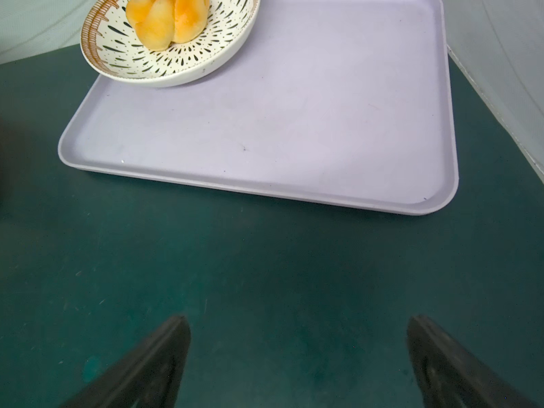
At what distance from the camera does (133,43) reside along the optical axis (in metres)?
0.294

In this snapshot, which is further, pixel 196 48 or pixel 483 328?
pixel 196 48

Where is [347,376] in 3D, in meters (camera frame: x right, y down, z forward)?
(0.053, 0.111, 0.156)

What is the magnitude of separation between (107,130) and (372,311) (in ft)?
1.052

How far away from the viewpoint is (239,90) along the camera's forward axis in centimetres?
26.9

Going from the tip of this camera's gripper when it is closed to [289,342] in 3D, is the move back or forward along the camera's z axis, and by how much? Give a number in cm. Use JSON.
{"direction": "forward", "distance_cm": 7.5}

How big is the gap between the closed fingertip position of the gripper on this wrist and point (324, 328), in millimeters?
87

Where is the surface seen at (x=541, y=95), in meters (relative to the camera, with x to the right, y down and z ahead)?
(0.260, -0.098, 0.199)

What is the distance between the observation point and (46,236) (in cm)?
23.8

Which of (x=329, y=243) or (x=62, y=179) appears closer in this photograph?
(x=329, y=243)

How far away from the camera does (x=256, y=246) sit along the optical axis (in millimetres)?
201

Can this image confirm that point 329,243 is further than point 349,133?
No

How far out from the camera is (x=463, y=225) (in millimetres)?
179

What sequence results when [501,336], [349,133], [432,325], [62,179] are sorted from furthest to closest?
[62,179]
[349,133]
[501,336]
[432,325]

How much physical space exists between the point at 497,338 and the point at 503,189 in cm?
11.5

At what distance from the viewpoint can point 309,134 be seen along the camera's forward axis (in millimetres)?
231

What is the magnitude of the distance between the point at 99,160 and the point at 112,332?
6.40 inches

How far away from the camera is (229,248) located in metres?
0.204

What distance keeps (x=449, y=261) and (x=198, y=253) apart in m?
0.208

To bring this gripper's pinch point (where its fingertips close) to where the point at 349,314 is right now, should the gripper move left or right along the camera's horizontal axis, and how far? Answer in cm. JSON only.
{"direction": "right", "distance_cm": 4.6}

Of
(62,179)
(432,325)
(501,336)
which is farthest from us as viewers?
(62,179)

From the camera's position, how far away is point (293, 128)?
23.8cm

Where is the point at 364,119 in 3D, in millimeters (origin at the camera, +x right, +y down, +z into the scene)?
(96, -82, 228)

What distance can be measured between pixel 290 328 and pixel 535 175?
0.247m

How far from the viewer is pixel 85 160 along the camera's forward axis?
26.0 cm

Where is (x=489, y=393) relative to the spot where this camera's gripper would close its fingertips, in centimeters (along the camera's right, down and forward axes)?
(4.3, -0.4, -4.0)

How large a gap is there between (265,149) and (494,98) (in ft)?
0.872
